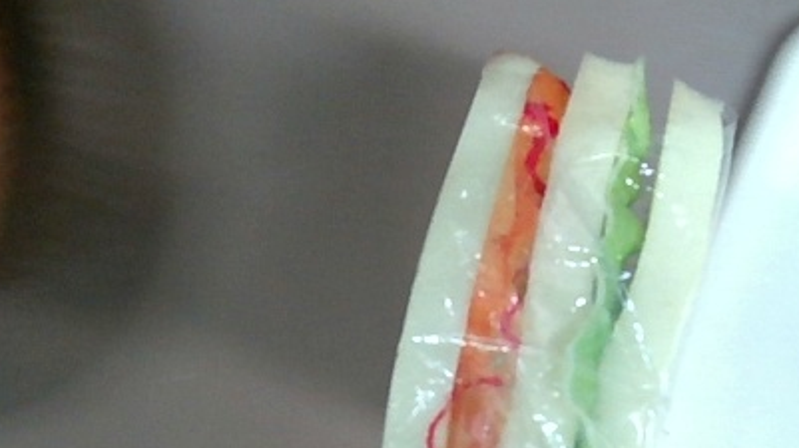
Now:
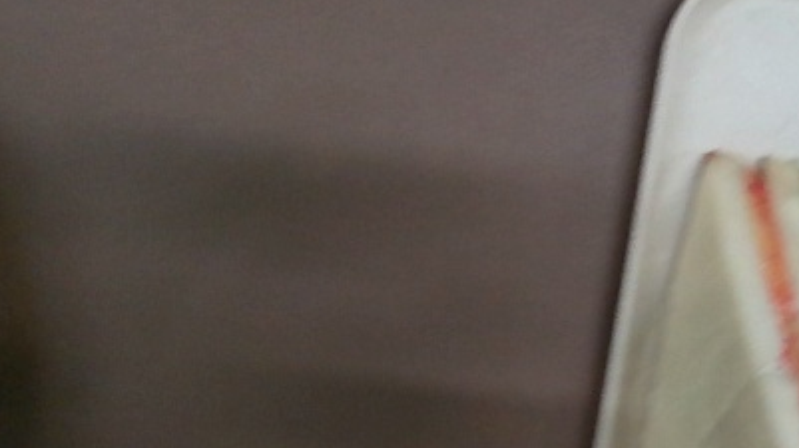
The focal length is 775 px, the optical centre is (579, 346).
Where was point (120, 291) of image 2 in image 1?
[252, 167]
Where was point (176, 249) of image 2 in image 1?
[310, 141]
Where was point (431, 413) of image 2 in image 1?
hidden
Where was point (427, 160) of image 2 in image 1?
hidden
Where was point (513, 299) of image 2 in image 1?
hidden
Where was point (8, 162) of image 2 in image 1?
[178, 32]
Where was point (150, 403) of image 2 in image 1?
[257, 270]
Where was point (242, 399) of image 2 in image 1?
[338, 283]
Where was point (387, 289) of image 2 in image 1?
hidden
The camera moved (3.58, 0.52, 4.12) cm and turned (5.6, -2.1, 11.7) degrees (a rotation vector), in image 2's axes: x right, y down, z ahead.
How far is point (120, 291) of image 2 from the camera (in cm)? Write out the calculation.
In image 1: (252, 167)
Lens distortion: small
Corrected for the turn = (252, 167) rotated by (-5.6, 2.1, -11.7) degrees = (268, 312)
Parallax in x = 268 - 120 = 148 px
Pixels from centre = 268 - 579 = -311 px
Depth = (focal length × move right - pixels from centre × move ahead) / parallax = (775 × 3.58 - (-311) × 4.12) / 148 = (2774.5 - (-1281.32)) / 148 = 4055.82 / 148 = 27.4 cm
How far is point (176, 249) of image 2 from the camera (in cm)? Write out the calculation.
In image 1: (310, 141)
Lens distortion: small
Corrected for the turn = (310, 141) rotated by (-5.6, 2.1, -11.7) degrees = (318, 275)
Parallax in x = 318 - 176 = 142 px
Pixels from centre = 318 - 579 = -261 px
Depth = (focal length × move right - pixels from centre × move ahead) / parallax = (775 × 3.58 - (-261) × 4.12) / 142 = (2774.5 - (-1075.32)) / 142 = 3849.82 / 142 = 27.1 cm
